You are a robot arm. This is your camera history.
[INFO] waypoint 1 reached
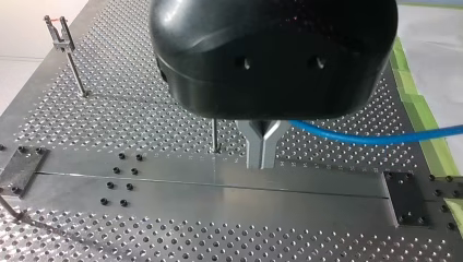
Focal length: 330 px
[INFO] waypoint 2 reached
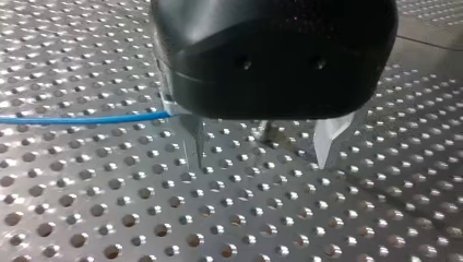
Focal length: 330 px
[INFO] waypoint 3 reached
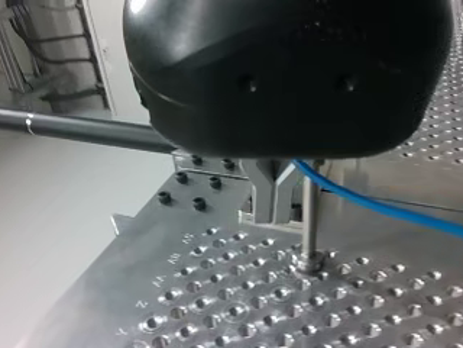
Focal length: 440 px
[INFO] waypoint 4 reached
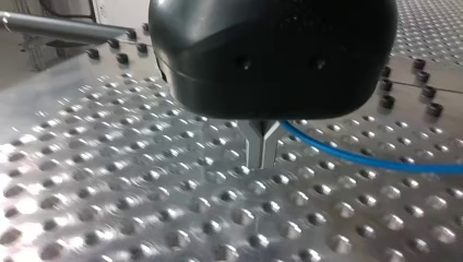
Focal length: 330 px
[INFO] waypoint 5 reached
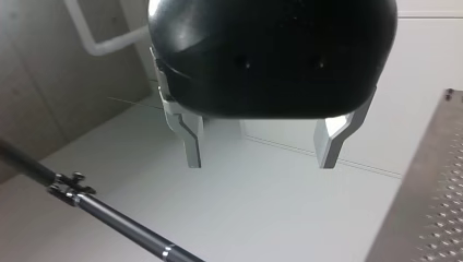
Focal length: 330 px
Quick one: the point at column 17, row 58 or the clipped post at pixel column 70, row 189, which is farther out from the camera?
The point at column 17, row 58
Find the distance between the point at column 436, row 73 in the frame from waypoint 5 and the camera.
~116.3 cm
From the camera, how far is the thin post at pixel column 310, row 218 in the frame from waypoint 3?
~24.8 cm
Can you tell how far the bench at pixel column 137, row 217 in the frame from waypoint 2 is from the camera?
~19.8 cm
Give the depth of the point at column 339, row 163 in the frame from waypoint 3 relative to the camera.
~36.6 cm
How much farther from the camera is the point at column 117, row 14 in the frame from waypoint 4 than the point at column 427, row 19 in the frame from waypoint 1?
74.4 cm
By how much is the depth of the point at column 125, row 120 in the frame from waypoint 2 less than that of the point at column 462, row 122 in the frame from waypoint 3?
17.0 cm
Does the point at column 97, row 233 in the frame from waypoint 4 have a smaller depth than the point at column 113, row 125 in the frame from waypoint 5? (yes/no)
Yes
